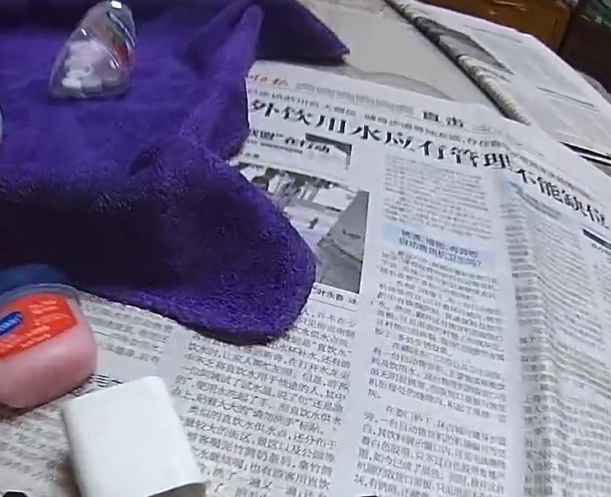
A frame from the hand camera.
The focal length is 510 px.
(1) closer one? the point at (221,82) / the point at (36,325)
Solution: The point at (36,325)
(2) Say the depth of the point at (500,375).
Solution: 16.2 cm
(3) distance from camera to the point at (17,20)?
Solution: 28.6 cm
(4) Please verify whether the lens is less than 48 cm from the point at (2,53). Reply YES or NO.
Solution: YES
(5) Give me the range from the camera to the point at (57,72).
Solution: 22.5 cm
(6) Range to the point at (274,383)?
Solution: 14.4 cm
